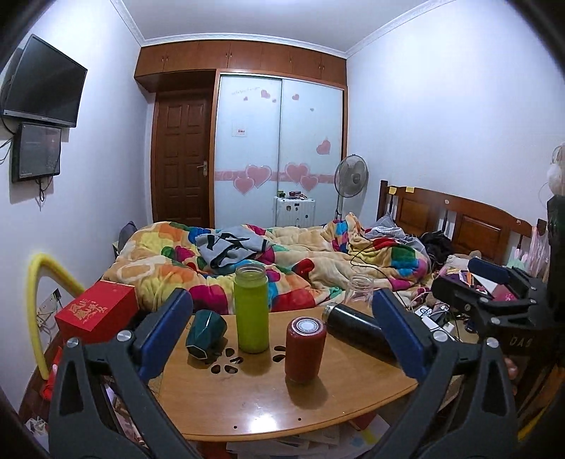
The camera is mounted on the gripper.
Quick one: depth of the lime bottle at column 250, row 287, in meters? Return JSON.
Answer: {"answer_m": 0.35}
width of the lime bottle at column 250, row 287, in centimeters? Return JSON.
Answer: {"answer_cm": 6}
